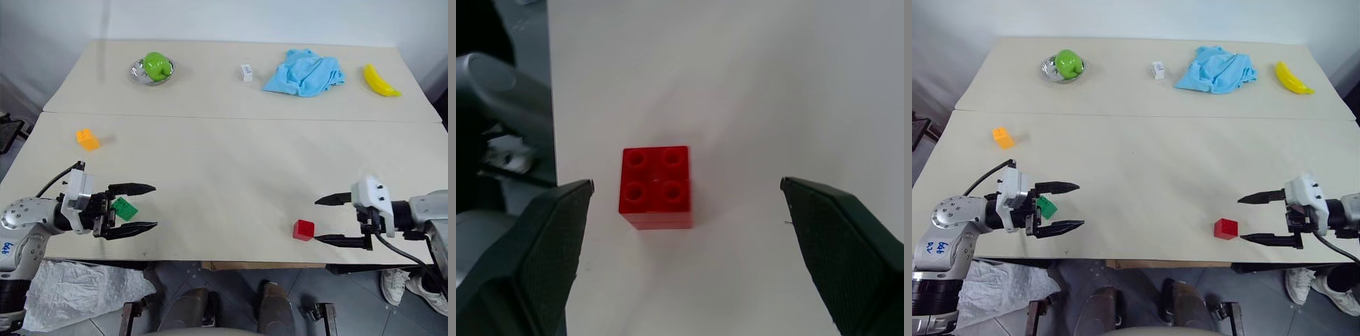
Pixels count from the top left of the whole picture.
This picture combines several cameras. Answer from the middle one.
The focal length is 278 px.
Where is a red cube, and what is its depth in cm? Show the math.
Pixel: (656, 187)
Edges: (619, 189), (690, 186)
Size in pixels = sqrt((690 - 619)^2 + (189 - 186)^2) = 71 px
Actual size: about 3.1 cm
Depth = focal length * actual size / size in pixels = 278 * 3.1 / 71 = 12.1 cm
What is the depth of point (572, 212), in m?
0.082
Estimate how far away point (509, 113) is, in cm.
42.5
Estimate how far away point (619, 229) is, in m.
0.147
